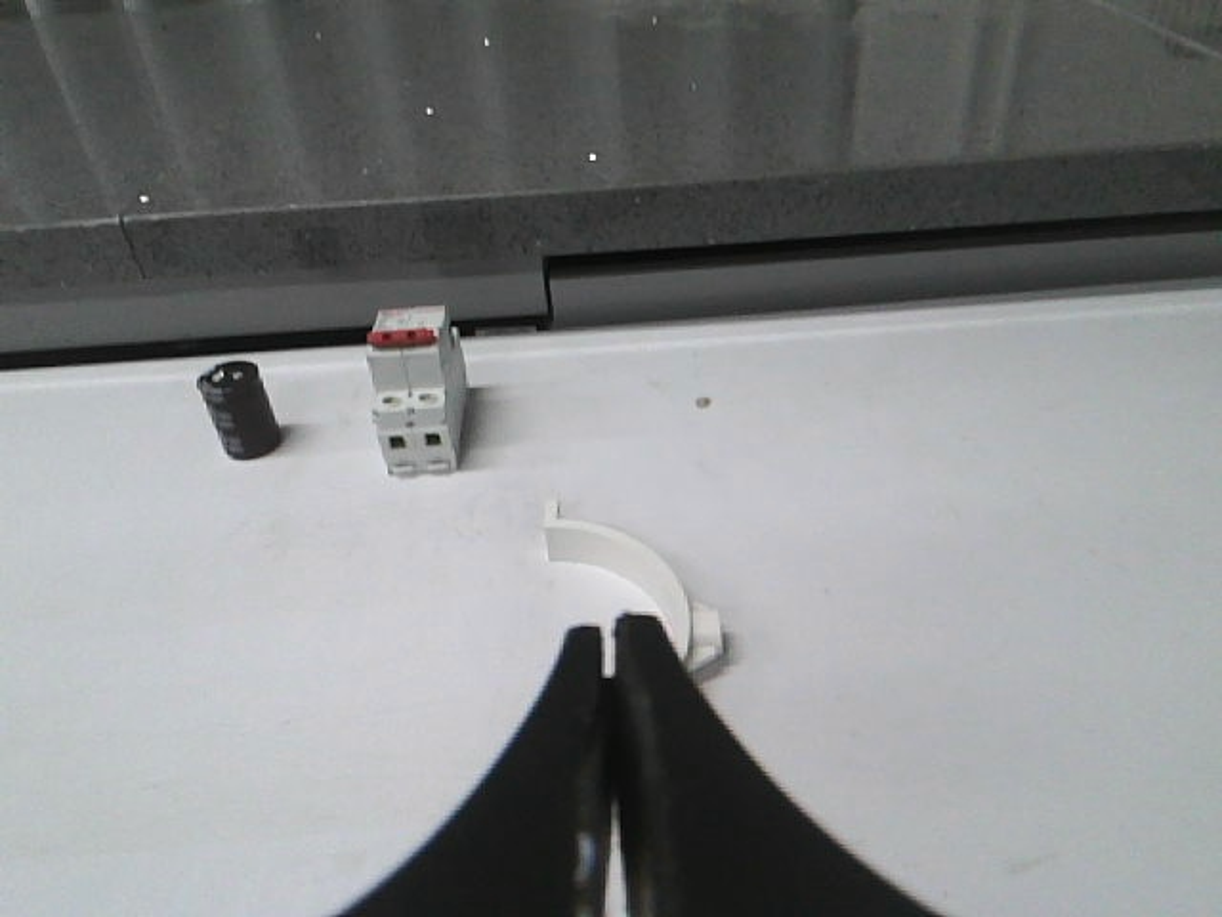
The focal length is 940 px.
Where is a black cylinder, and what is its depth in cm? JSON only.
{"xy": [231, 386], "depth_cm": 47.4}
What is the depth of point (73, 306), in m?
0.567
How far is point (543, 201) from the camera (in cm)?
52.5
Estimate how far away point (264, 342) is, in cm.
59.1
